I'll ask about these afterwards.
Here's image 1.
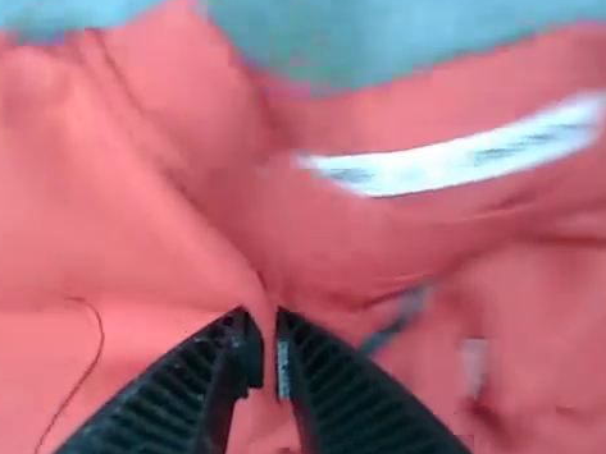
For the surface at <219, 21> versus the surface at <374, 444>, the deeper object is the surface at <219, 21>.
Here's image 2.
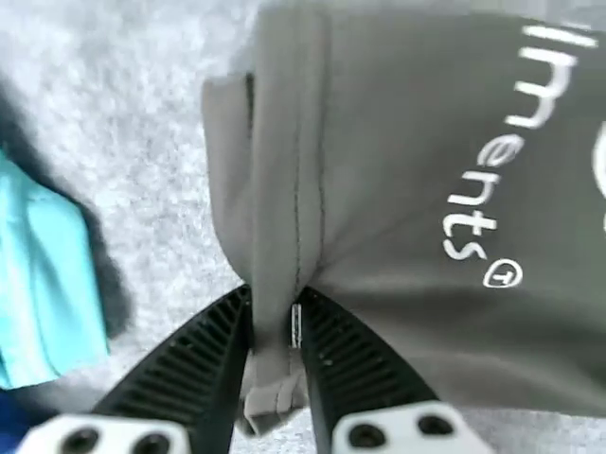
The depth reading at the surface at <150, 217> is 148 mm.
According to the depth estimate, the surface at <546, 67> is 118 mm from the camera.
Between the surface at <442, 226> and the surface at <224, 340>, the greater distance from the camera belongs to the surface at <442, 226>.
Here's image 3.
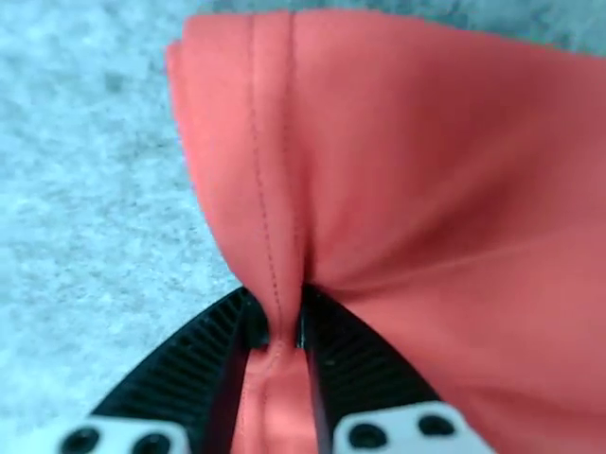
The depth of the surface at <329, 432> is 75 mm.
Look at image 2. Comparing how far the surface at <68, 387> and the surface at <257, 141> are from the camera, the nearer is the surface at <257, 141>.
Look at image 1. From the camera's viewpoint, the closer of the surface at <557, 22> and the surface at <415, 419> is the surface at <415, 419>.
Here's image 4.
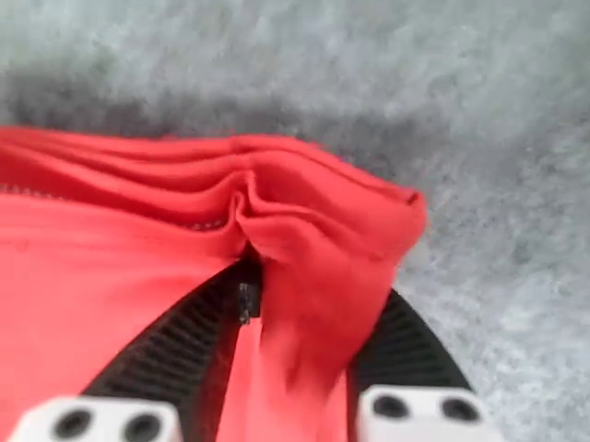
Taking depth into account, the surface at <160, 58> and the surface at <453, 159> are 79 mm apart.
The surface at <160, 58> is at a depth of 107 mm.
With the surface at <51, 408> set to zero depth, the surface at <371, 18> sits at 24 mm.
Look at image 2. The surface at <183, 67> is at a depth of 124 mm.
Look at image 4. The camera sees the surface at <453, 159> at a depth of 107 mm.
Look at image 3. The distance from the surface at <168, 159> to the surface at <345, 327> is 55 mm.
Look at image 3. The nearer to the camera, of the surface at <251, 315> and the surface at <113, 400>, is the surface at <113, 400>.
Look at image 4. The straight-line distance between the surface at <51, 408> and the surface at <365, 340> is 64 mm.
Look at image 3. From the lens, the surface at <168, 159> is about 92 mm away.
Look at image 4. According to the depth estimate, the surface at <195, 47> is 105 mm from the camera.
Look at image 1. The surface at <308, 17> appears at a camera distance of 149 mm.
